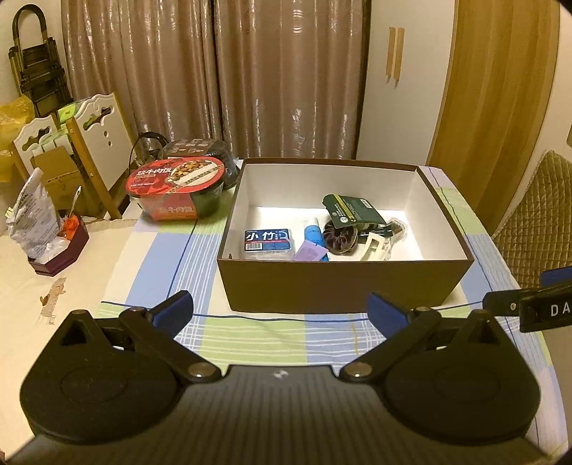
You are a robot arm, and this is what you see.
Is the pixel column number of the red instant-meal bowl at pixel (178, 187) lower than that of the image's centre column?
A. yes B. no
A
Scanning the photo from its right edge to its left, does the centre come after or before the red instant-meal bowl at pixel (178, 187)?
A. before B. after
A
